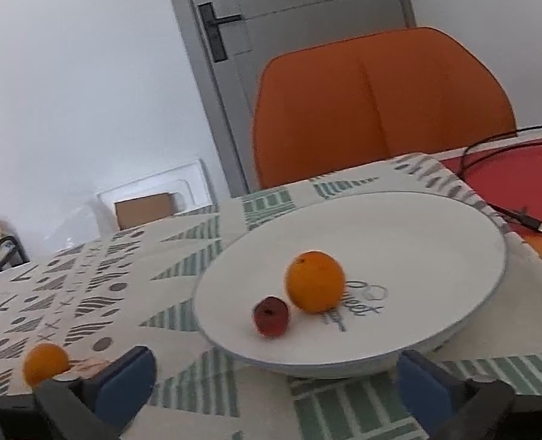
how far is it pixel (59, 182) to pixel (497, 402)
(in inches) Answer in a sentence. The direct distance between pixel (59, 182) and pixel (497, 402) works out to 75.8 inches.
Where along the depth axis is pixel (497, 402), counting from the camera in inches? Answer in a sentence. Pixel (497, 402) sits 3.0 inches from the camera.
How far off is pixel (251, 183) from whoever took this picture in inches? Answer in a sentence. Judging by eye, pixel (251, 183) is 70.6 inches from the camera.
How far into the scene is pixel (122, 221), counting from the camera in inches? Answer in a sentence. In camera coordinates, pixel (122, 221) has a depth of 69.7 inches.
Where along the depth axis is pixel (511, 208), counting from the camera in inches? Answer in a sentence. The image puts pixel (511, 208) at a depth of 14.6 inches.
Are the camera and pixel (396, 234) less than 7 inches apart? No
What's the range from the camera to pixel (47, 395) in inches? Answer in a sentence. The image puts pixel (47, 395) at a depth of 3.1 inches.
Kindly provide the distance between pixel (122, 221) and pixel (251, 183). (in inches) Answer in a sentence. A string stretched from pixel (122, 221) to pixel (251, 183) would measure 21.6 inches.
